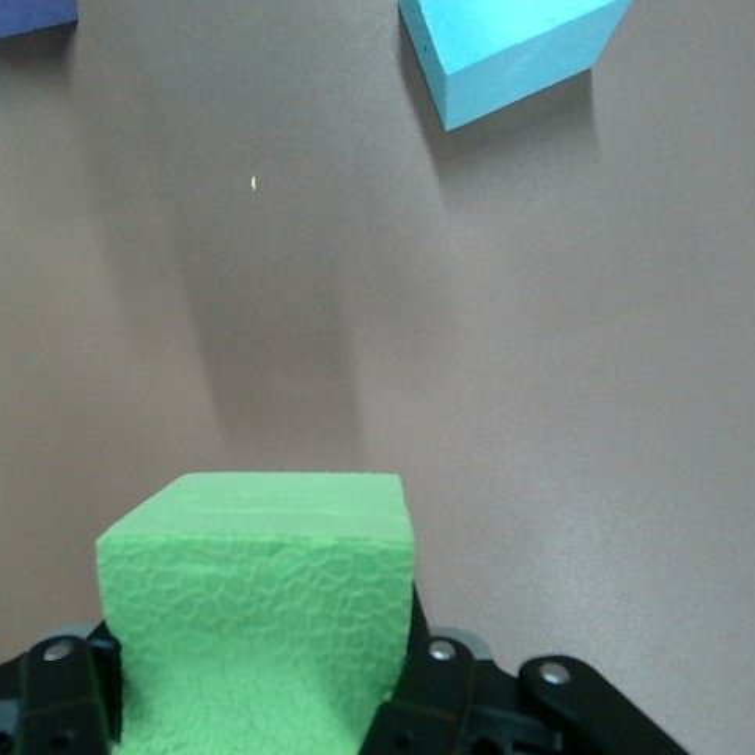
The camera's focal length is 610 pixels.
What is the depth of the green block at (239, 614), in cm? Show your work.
Actual size ~ 5.8 cm
Opposite edges: (104, 614), (409, 614)
Apparent size = 409 - 104 = 305 px
Distance = focal length * actual size / apparent size = 610 * 5.8 / 305 = 11.6 cm
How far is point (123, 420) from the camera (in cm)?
29.5
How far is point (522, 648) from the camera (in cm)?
26.6
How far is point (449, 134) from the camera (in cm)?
25.3
